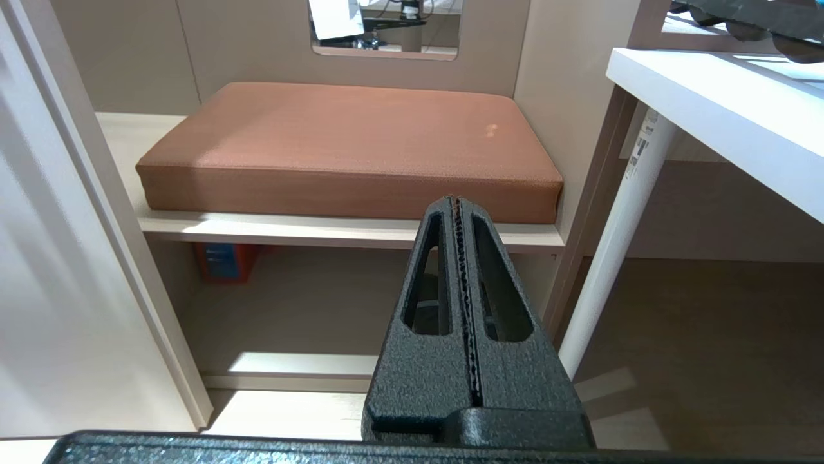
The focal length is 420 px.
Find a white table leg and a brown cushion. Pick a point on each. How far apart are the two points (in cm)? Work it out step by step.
White table leg: at (656, 131), depth: about 48.1 cm
Brown cushion: at (287, 149), depth: about 69.9 cm
Offset in the image plane: about 49.9 cm
Depth offset = 69.9 - 48.1 = 21.8 cm
Distance = sqrt(offset in the image plane^2 + depth offset^2) = sqrt(49.9^2 + 21.8^2) = 54.5 cm
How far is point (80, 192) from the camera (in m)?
0.51
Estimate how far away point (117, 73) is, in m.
0.99
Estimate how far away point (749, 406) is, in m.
0.93
